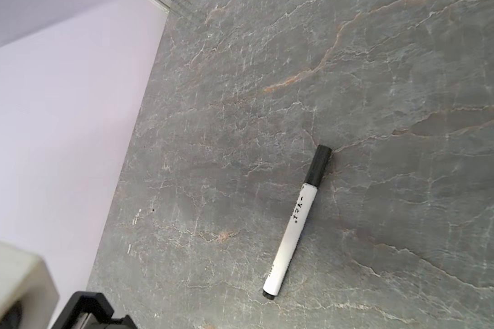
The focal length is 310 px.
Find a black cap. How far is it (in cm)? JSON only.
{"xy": [322, 152], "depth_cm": 26.5}
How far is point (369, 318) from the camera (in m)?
0.22
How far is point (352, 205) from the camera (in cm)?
24.6
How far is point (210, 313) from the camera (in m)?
0.35
